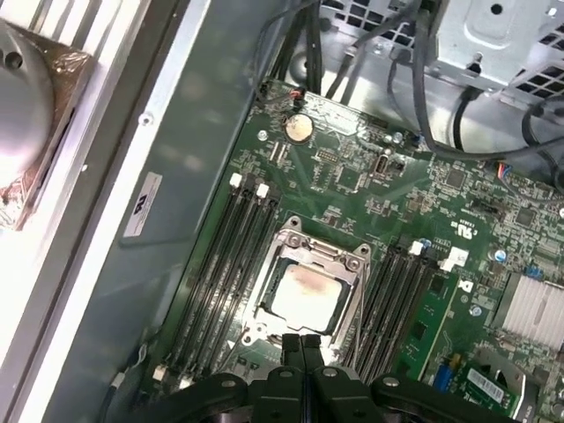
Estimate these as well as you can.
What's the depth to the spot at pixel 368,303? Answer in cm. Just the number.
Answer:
25.6
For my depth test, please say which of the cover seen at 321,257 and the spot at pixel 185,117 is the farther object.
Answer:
cover seen at 321,257
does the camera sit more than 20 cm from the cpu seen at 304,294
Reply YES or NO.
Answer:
YES
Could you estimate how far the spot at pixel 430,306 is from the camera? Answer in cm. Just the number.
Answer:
23.9
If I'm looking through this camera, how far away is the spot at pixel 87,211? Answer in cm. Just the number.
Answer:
11.4
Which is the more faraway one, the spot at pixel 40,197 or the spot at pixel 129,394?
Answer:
spot at pixel 40,197
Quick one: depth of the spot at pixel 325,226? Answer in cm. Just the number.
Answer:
26.1
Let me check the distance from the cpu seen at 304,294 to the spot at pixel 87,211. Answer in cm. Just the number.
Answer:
17.0
